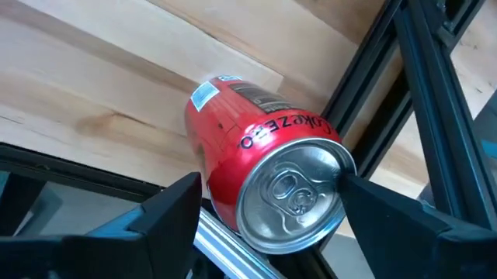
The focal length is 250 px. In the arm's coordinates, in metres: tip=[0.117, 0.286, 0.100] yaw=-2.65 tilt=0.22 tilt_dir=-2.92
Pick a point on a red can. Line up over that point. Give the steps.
Red can: at (256, 170)
Where the gripper would land: (277, 183)
Offset right in the image: about -0.012 m
Offset up in the image: about 0.013 m
Image right, in the arm's axes = (cos(yaw), sin(yaw)) = (cos(-2.65), sin(-2.65)) = (-0.882, -0.472)
Image up, in the arm's axes = (-sin(yaw), cos(yaw)) = (0.472, -0.882)
Move = offset right * image right + offset up * image up = -0.012 * (-0.882, -0.472) + 0.013 * (0.472, -0.882) = (0.017, -0.006) m
Target = tip + move = (0.117, 0.286) + (0.017, -0.006) = (0.134, 0.280) m
Distance to move = sqrt(0.017^2 + (-0.006)^2) = 0.018 m
Lined up before the move (within 0.02 m)? 0.018 < 0.02, so yes
